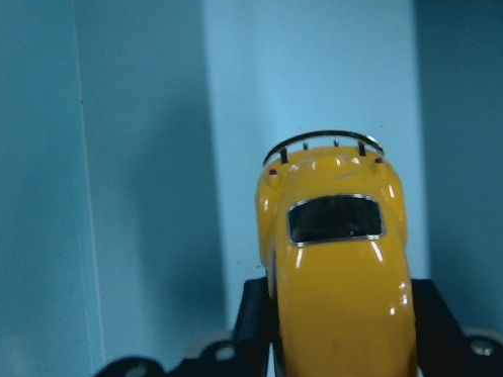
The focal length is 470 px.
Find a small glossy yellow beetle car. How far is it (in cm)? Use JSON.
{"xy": [329, 197], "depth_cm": 14.4}
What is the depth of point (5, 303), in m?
0.16
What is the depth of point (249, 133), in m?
0.22
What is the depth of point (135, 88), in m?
0.22
